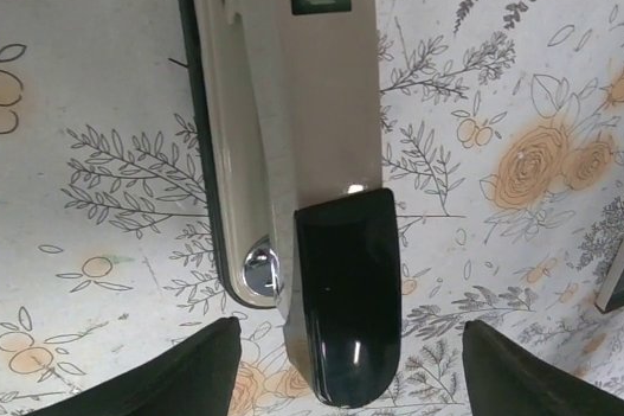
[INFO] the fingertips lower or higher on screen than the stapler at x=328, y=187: Lower.
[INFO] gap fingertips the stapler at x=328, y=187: 5.0 cm.
